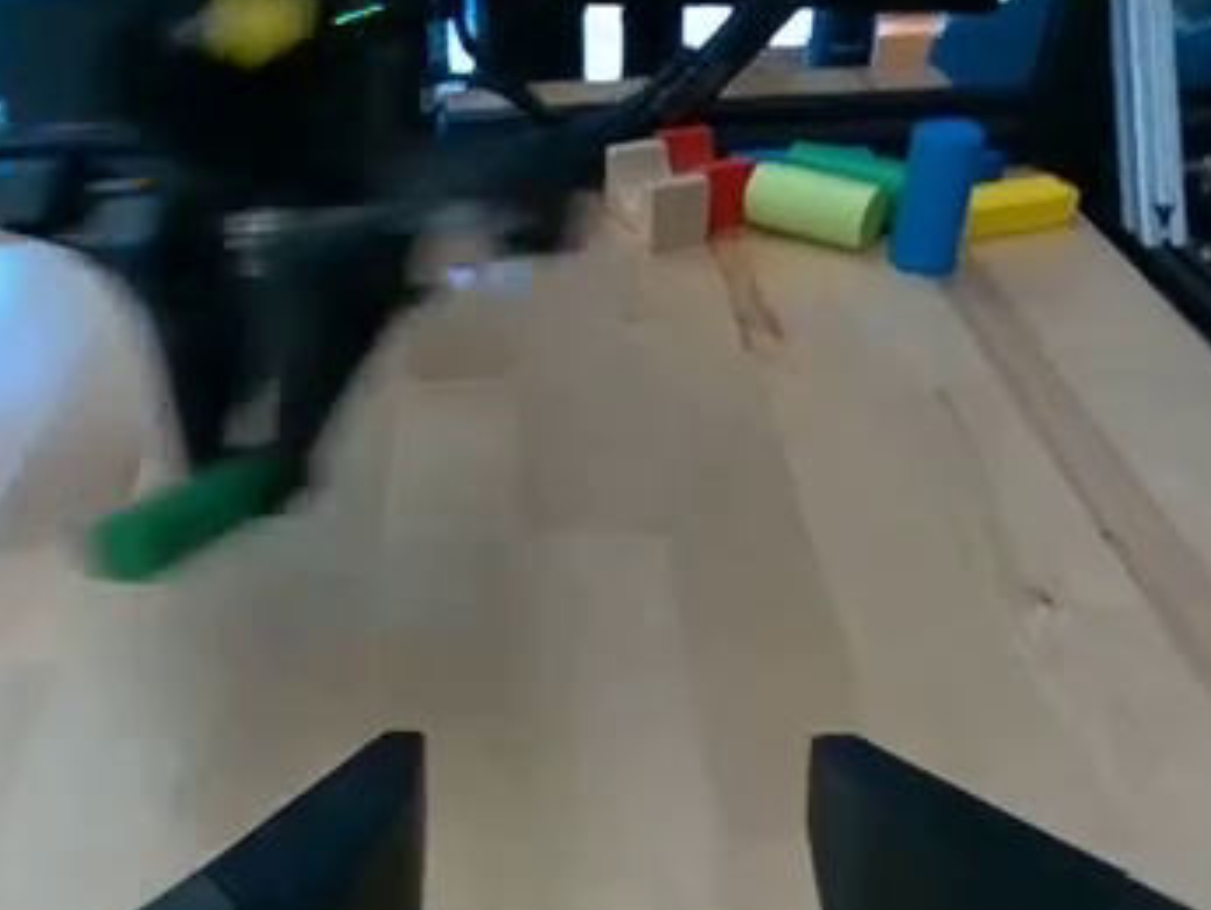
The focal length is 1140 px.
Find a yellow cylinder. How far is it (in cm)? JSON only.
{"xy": [831, 211], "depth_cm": 51.1}
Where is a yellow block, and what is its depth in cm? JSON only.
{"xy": [1023, 204], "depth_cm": 51.9}
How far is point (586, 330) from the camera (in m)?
0.475
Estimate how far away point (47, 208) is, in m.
0.331
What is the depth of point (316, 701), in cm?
31.9
